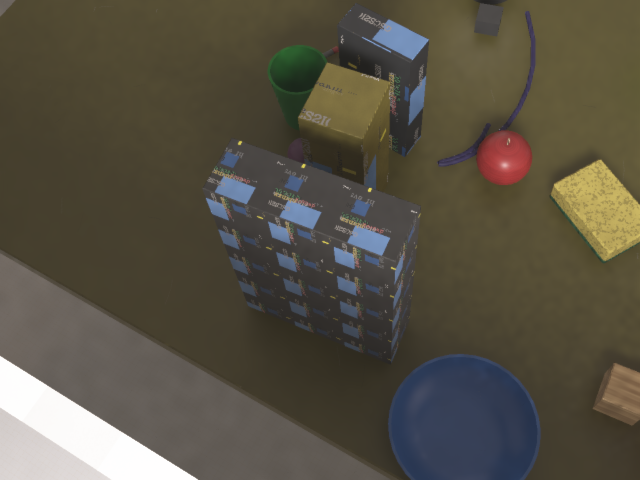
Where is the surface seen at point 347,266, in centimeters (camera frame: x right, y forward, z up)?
(2.3, 68.6, -2.2)

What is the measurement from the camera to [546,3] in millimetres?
1080

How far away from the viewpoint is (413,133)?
0.967 metres

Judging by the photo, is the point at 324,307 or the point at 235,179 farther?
the point at 324,307

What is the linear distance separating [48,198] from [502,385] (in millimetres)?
580

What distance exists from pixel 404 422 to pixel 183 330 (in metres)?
0.266

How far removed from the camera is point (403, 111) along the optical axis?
90.8 cm

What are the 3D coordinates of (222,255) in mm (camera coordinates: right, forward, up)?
(-114, 948, -18)

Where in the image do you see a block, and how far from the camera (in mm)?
(488, 19), 1045 mm

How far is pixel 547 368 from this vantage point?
34.09 inches

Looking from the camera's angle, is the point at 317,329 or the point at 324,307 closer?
the point at 324,307

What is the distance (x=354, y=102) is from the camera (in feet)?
2.586

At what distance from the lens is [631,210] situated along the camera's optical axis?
0.907m

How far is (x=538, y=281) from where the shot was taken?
91.0cm

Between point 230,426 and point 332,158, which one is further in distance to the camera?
point 230,426

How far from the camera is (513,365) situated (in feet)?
2.853

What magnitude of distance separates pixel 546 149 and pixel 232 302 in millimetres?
418

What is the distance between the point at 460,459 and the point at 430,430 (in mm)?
41
